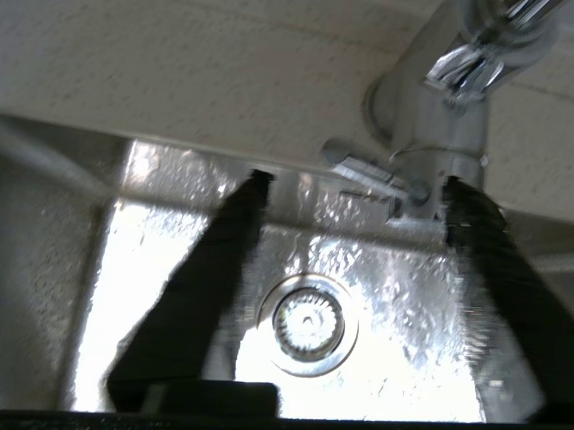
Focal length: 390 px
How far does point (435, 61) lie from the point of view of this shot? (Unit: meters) approximately 0.161 meters
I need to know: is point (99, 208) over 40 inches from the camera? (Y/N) N
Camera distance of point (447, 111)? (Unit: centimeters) approximately 16.5 centimeters
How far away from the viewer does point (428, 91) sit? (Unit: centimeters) approximately 16.7 centimeters
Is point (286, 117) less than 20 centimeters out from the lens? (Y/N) N
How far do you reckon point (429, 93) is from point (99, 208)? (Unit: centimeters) approximately 33.4 centimeters
